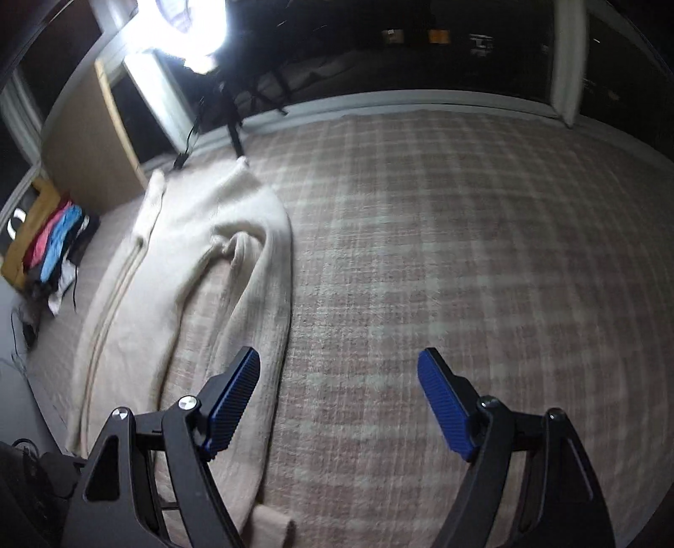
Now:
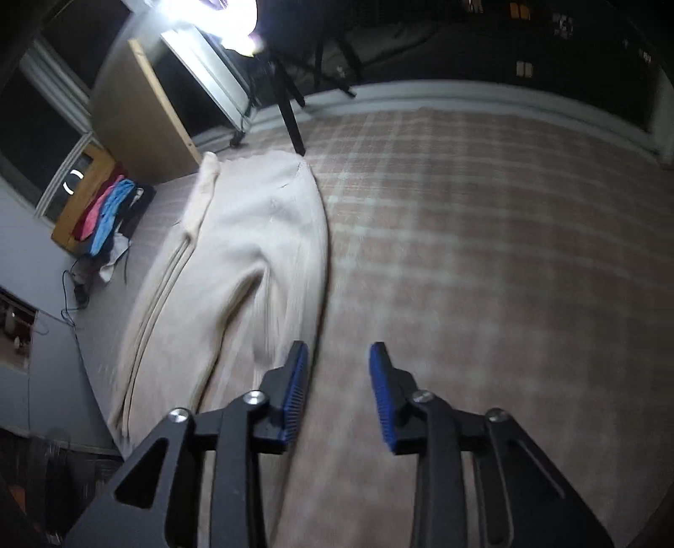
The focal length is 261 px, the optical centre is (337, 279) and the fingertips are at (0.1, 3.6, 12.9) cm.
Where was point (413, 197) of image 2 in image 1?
[344, 174]
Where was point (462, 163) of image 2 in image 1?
[382, 147]
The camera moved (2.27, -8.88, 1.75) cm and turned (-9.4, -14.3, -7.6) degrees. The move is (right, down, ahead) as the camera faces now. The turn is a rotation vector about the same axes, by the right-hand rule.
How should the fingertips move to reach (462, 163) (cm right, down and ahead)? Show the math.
Match in image 1: (382, 147)
Lens distortion: noticeable, but triangulation still works here
Corrected for the turn = (382, 147) rotated by (9.4, 14.3, 7.6) degrees = (488, 85)
Parallax in y = 85 - 163 = -78 px
Pixels from centre = 85 - 279 = -194 px
Depth = (focal length * move down - pixels from centre * move ahead) / parallax = (261 * (-8.88) - (-194) * 1.75) / (-78) = (-2317.68 - (-339.5)) / (-78) = -1978.18 / (-78) = 25.4 cm
Right of the camera ≈ 14.5 cm
Down from the camera ≈ -13.4 cm
From the fingertips = (right, down, depth) - fingertips = (14.5, -13.4, 25.4) - (0.1, 3.6, 12.9) = (14.4, -17.0, 12.5) cm
Between the fingers? no
